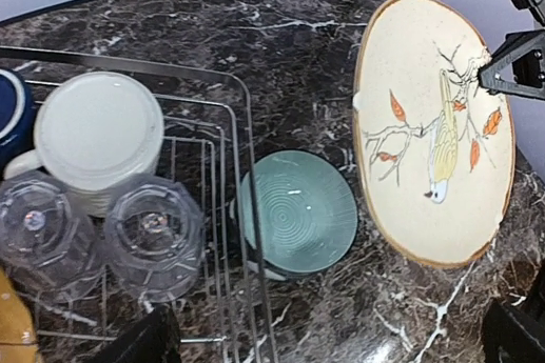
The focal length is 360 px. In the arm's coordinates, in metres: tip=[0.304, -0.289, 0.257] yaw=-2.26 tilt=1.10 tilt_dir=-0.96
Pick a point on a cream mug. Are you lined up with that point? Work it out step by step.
Cream mug: at (99, 123)
Spot straight below the gripper: (200, 341)
Error right in the image ≈ -0.113 m
Error up in the image ≈ 0.129 m
Image right, in the arm's axes = (cos(yaw), sin(yaw)) = (cos(-2.26), sin(-2.26)) = (-0.636, -0.772)
Image up, in the arm's axes = (-sin(yaw), cos(yaw)) = (0.772, -0.636)
Move = error right × image right + error up × image up = -0.113 × (-0.636, -0.772) + 0.129 × (0.772, -0.636) = (0.171, 0.005) m
Target = tip + move = (0.304, -0.289) + (0.171, 0.005) = (0.475, -0.284) m
Distance to move = √(0.171² + 0.005²) = 0.171 m
Lined up (within 0.02 m)? 0.171 ≥ 0.02, so no
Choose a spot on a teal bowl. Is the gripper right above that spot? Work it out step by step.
Teal bowl: at (304, 195)
Spot straight below the gripper: (200, 341)
Error right in the image ≈ 0.072 m
Error up in the image ≈ 0.139 m
Image right, in the arm's axes = (cos(yaw), sin(yaw)) = (cos(-2.26), sin(-2.26)) = (-0.636, -0.772)
Image up, in the arm's axes = (-sin(yaw), cos(yaw)) = (0.772, -0.636)
Move = error right × image right + error up × image up = 0.072 × (-0.636, -0.772) + 0.139 × (0.772, -0.636) = (0.062, -0.144) m
Target = tip + move = (0.304, -0.289) + (0.062, -0.144) = (0.366, -0.433) m
Distance to move = √(0.062² + (-0.144)²) = 0.157 m
Lined up (within 0.02 m)? 0.157 ≥ 0.02, so no
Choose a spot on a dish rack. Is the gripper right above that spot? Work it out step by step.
Dish rack: at (229, 347)
Spot straight below the gripper: (200, 341)
Error right in the image ≈ 0.026 m
Error up in the image ≈ -0.003 m
Image right, in the arm's axes = (cos(yaw), sin(yaw)) = (cos(-2.26), sin(-2.26)) = (-0.636, -0.772)
Image up, in the arm's axes = (-sin(yaw), cos(yaw)) = (0.772, -0.636)
Move = error right × image right + error up × image up = 0.026 × (-0.636, -0.772) + (-0.003) × (0.772, -0.636) = (-0.019, -0.018) m
Target = tip + move = (0.304, -0.289) + (-0.019, -0.018) = (0.285, -0.307) m
Distance to move = √((-0.019)² + (-0.018)²) = 0.026 m
Lined up (within 0.02 m)? 0.026 ≥ 0.02, so no
